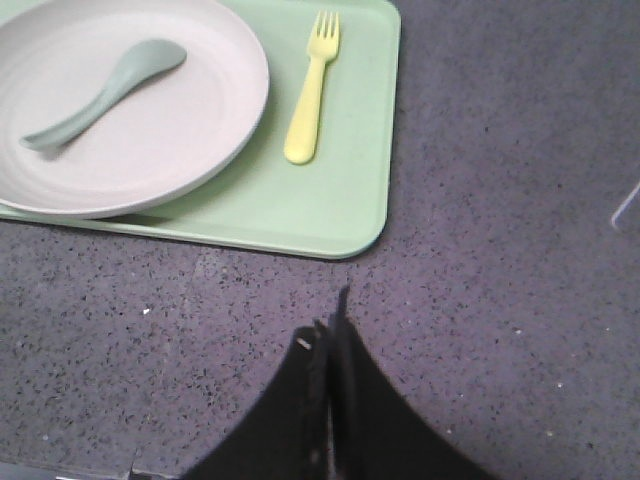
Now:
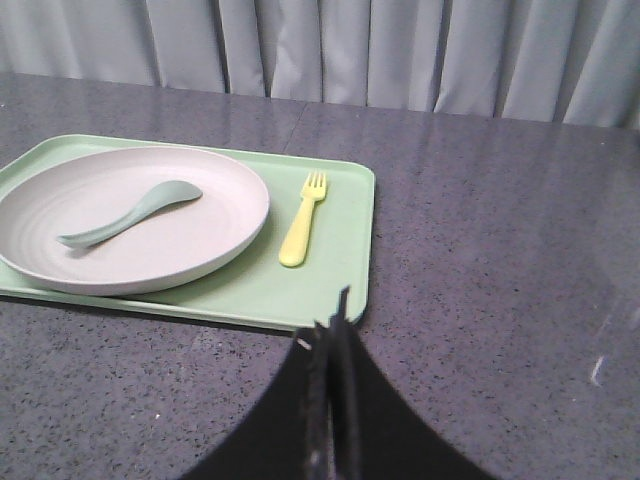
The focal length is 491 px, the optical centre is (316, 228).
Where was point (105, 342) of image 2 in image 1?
[99, 270]
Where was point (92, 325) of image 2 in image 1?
[82, 248]
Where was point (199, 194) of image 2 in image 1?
[183, 56]
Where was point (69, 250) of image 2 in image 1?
[39, 153]
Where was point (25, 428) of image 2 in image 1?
[30, 377]
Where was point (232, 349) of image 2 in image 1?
[238, 276]
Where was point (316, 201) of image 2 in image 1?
[327, 61]
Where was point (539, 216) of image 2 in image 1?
[600, 72]
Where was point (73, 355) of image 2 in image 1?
[67, 287]
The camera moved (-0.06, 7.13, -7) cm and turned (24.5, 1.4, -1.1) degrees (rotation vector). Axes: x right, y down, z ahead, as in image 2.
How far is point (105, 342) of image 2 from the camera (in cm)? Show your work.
Same point in image 1: (99, 270)
Lens distortion: small
With the camera's turn undone = (99, 270) rotated by (-24.5, -1.4, 1.1) degrees = (49, 501)
Parallax in y = 501 − 342 = 159 px
Pixels from centre = 501 − 228 = 273 px
Depth = (focal length × move down − pixels from centre × move ahead) / parallax = (491 × 7.13 − 273 × (-7)) / 159 = (3500.83 − (-1911)) / 159 = 5411.83 / 159 = 34.0 cm
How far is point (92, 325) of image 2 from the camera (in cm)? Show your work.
Same point in image 1: (82, 248)
Lens distortion: small
With the camera's turn undone = (82, 248) rotated by (-24.5, -1.4, 1.1) degrees = (36, 473)
Parallax in y = 473 − 325 = 148 px
Pixels from centre = 473 − 228 = 245 px
Depth = (focal length × move down − pixels from centre × move ahead) / parallax = (491 × 7.13 − 245 × (-7)) / 148 = (3500.83 − (-1715)) / 148 = 5215.83 / 148 = 35.2 cm
